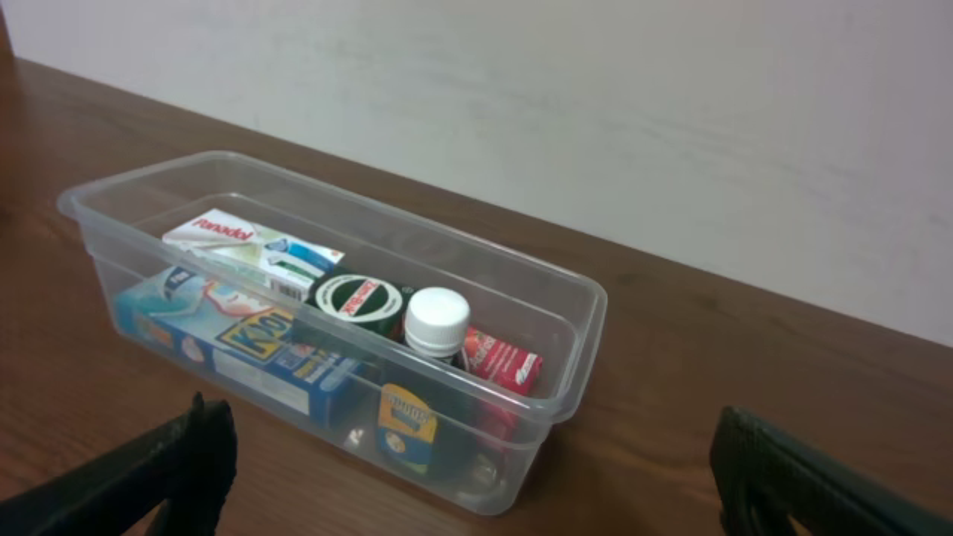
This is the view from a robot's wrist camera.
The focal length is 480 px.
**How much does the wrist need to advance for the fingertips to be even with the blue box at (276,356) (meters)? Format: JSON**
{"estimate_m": 0.153}

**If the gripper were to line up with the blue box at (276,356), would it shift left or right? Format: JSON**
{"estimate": "left"}

